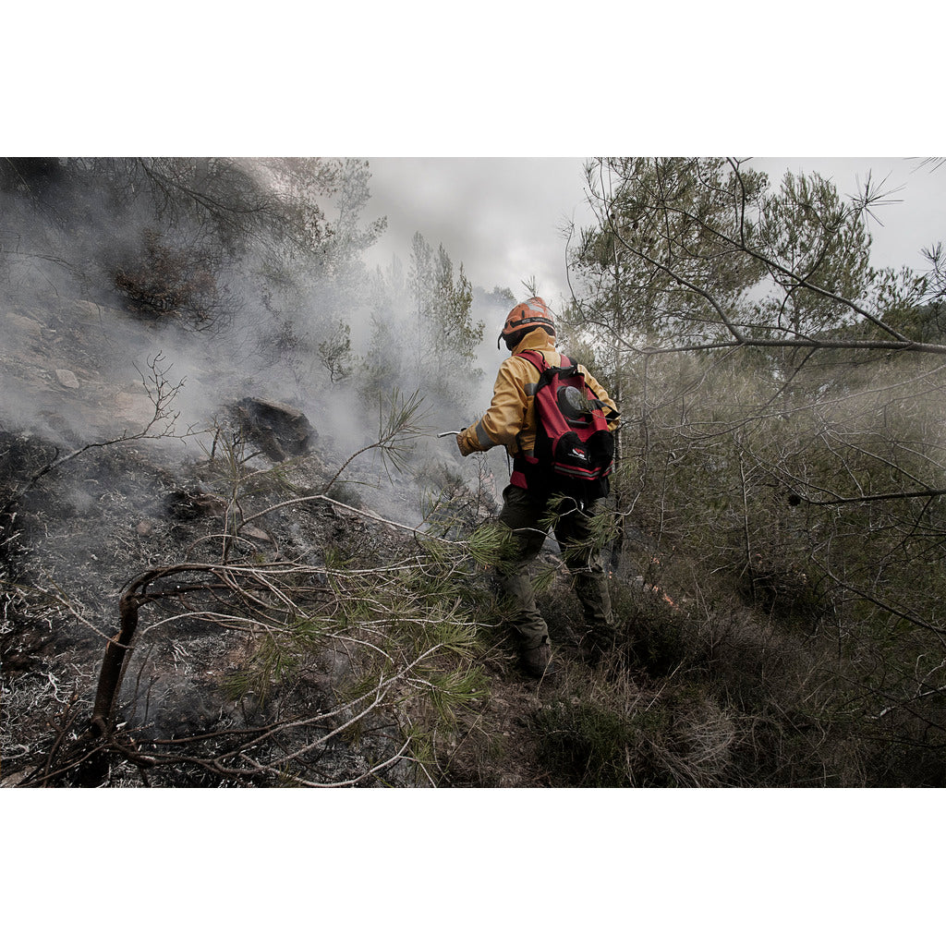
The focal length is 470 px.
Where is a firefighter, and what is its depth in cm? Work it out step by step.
Pixel: (534, 499)
Opposite edges: (516, 306), (556, 669)
Size in the image = √((556 − 516)² + (669 − 306)²) = 365 px
True size ≈ 147.1 cm
Depth = focal length × true size / size in the image = 470 × 147.1 / 365 = 189.4 cm
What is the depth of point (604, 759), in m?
1.448
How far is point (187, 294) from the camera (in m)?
1.946
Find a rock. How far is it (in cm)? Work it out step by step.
Pixel: (275, 428)
Opposite edges: (234, 406), (311, 446)
Size in the image = √((311 − 234)² + (446 − 406)²) = 87 px
True size ≈ 41.3 cm
Depth = focal length × true size / size in the image = 470 × 41.3 / 87 = 223.1 cm
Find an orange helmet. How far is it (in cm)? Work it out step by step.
Pixel: (527, 320)
Opposite edges: (496, 342), (548, 309)
Size in the image = √((548 − 496)² + (342 − 309)²) = 62 px
True size ≈ 24.3 cm
Depth = focal length × true size / size in the image = 470 × 24.3 / 62 = 184.2 cm
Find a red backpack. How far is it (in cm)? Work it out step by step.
Pixel: (568, 433)
Opposite edges: (563, 356), (578, 498)
Size in the image = √((578 − 563)² + (498 − 356)²) = 143 px
True size ≈ 53.2 cm
Depth = focal length × true size / size in the image = 470 × 53.2 / 143 = 174.9 cm
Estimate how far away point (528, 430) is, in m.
1.779
